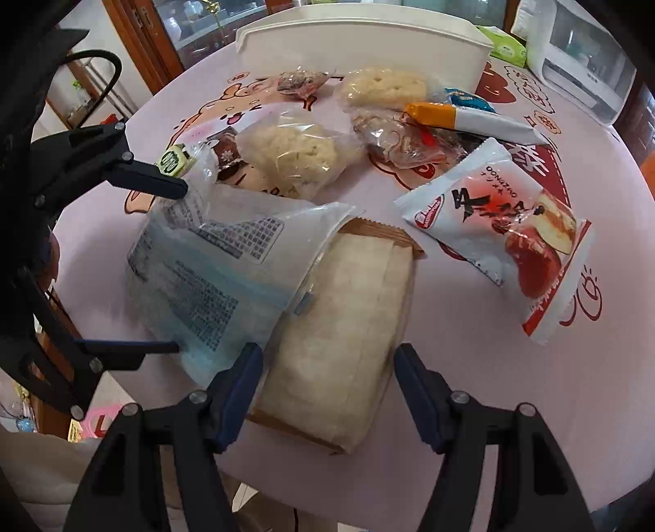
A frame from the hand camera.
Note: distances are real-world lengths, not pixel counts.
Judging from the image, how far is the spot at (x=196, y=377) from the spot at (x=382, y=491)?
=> 12.6 cm
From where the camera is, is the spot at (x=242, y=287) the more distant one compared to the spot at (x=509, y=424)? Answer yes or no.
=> Yes
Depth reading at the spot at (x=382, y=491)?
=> 10.1 cm
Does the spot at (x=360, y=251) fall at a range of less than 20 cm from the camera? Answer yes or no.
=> Yes
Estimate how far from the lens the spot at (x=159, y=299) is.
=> 13.1 cm
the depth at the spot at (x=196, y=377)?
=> 12.5 cm
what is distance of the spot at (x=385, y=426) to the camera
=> 11.5 cm
